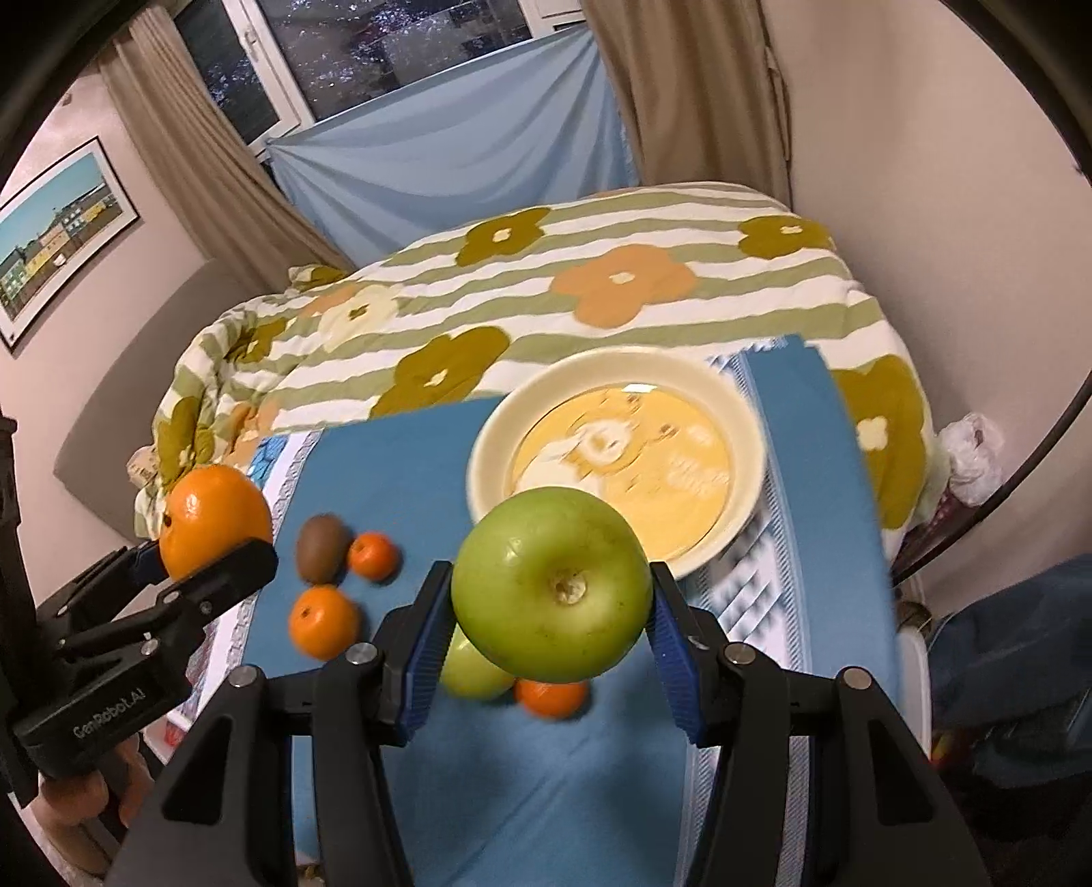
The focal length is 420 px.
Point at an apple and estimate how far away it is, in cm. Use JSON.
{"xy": [551, 577], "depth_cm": 9.3}
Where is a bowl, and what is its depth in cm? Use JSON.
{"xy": [635, 368], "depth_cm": 32.6}
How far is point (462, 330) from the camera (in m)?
0.80
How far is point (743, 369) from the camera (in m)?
0.32
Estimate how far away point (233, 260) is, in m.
1.25
